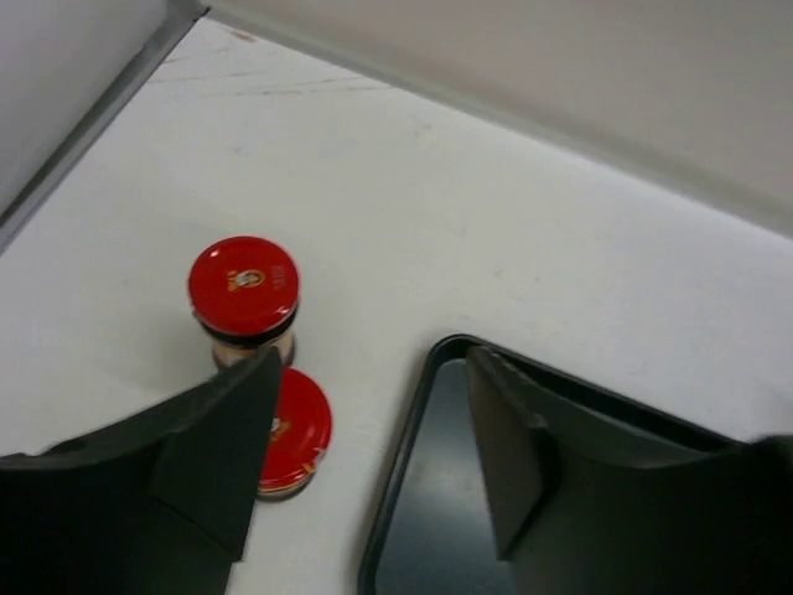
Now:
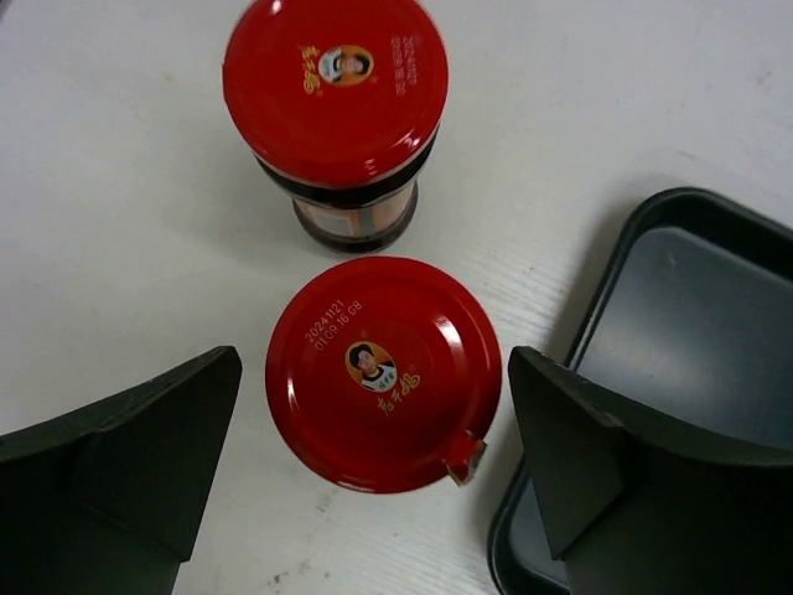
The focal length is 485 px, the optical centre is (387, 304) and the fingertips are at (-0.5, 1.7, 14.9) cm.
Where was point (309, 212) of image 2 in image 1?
[225, 355]
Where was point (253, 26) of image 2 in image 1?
[204, 262]
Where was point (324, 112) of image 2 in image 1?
[238, 299]
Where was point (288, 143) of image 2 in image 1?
[219, 314]
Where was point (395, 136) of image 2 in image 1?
[274, 309]
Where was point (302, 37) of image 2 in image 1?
[228, 266]
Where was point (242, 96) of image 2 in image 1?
[198, 292]
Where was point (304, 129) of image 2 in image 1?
[228, 308]
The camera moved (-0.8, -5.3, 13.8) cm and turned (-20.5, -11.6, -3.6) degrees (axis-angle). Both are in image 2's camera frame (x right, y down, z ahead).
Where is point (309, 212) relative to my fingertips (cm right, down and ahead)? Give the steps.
Same point in image 1: (225, 355)
Lens distortion: small
With the camera's turn undone = (225, 355) rotated by (20.5, 11.6, 3.6) degrees = (329, 173)
Shift in y = 173 - 212 = -39 px
Pixels from centre = 173 - 304 = -131 px
Depth = (focal length × move down - pixels from centre × move ahead) / shift = (485 × (-5.3) - (-131) × 13.8) / (-39) = (-2570.5 - (-1807.8)) / (-39) = -762.7 / (-39) = 19.6 cm
Right of the camera = (x - centre x) × depth / focal length = (309 - 387) × 19.6 / 485 = -3.2 cm
Down from the camera = (y - centre y) × depth / focal length = (212 - 304) × 19.6 / 485 = -3.7 cm
Offset = (right, down, depth) - fingertips = (-3.2, -3.7, 19.6) - (-0.5, 1.7, 14.9) = (-2.7, -5.4, 4.7) cm
If I closed now, would that point be between the fingertips? no
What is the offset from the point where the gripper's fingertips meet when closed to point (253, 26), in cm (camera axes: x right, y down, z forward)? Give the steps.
Same point in image 1: (204, 262)
Lens distortion: small
With the camera's turn undone = (204, 262) rotated by (20.5, 11.6, 3.6) degrees = (306, 71)
Shift in x = 306 - 253 = 53 px
Pixels from centre = 306 - 387 = -81 px
Depth = (focal length × move right - pixels from centre × move ahead) / shift = (485 × (-0.8) - (-81) × 13.8) / 53 = (-388 - (-1117.8)) / 53 = 729.8 / 53 = 13.8 cm
Right of the camera = (x - centre x) × depth / focal length = (253 - 387) × 13.8 / 485 = -3.8 cm
Down from the camera = (y - centre y) × depth / focal length = (26 - 304) × 13.8 / 485 = -7.9 cm
Offset = (right, down, depth) - fingertips = (-3.8, -7.9, 13.8) - (-0.5, 1.7, 14.9) = (-3.3, -9.6, -1.1) cm
If I closed now, would that point be between the fingertips? no
